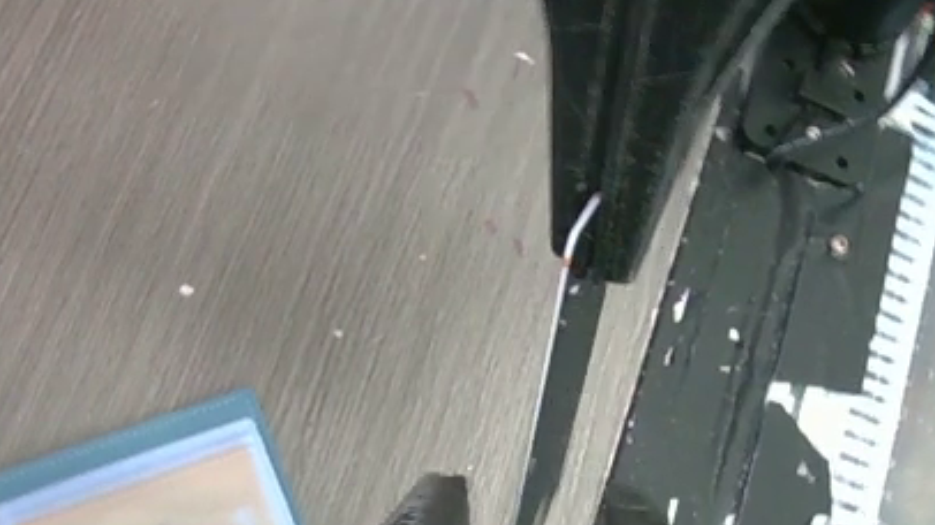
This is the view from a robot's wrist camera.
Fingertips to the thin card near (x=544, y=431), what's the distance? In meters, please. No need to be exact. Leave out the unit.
0.24

